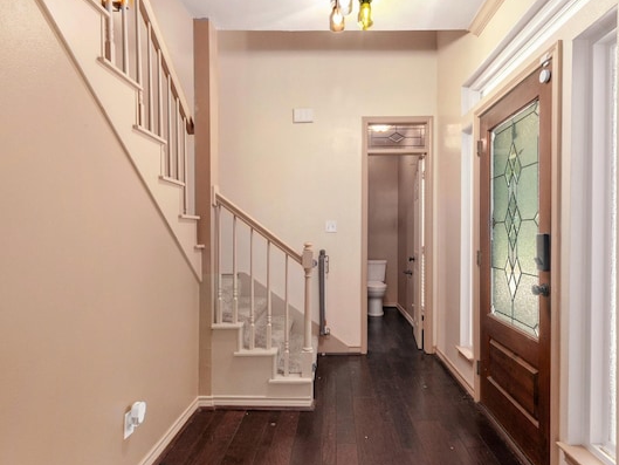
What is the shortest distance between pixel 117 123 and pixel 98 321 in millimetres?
757

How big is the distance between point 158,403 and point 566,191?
2.13 meters

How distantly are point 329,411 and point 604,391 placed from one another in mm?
1409

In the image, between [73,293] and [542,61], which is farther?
[542,61]

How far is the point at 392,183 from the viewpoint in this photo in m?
5.05

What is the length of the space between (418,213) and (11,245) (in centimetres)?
319

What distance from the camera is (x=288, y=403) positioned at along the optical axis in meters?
2.18

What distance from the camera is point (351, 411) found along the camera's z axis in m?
2.11

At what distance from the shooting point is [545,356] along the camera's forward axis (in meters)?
1.49

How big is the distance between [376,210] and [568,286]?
3733 mm

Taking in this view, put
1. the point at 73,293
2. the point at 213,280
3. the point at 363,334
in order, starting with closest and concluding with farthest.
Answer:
the point at 73,293, the point at 213,280, the point at 363,334

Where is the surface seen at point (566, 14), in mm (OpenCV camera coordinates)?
(1108, -935, 1430)

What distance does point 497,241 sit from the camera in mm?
2001

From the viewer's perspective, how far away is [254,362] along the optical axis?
219 cm

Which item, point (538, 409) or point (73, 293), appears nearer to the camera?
point (73, 293)

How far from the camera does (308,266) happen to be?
2.17m

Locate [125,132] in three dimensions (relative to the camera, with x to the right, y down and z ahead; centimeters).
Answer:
(-74, -40, 140)

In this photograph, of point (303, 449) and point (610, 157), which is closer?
point (610, 157)

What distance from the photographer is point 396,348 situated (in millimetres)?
3240

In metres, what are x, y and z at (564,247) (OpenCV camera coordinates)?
(1.07, 0.06, 1.39)

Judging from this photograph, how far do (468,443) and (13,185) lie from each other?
2.23m

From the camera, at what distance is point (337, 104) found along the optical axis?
122 inches

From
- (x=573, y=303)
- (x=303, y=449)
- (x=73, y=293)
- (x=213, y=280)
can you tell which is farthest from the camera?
(x=213, y=280)
